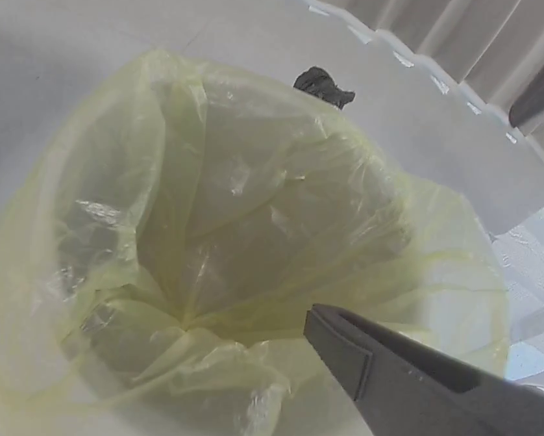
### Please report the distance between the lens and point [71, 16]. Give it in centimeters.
Point [71, 16] sits about 53.9 cm away.

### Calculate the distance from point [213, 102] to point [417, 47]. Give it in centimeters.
Estimated: 123.6 cm.

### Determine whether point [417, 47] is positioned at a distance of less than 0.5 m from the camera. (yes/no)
No.

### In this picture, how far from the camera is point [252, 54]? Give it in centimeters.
It's roughly 73.8 cm from the lens.

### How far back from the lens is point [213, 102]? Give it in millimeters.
The depth is 226 mm.

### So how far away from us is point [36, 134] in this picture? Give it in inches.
15.1 in or so.

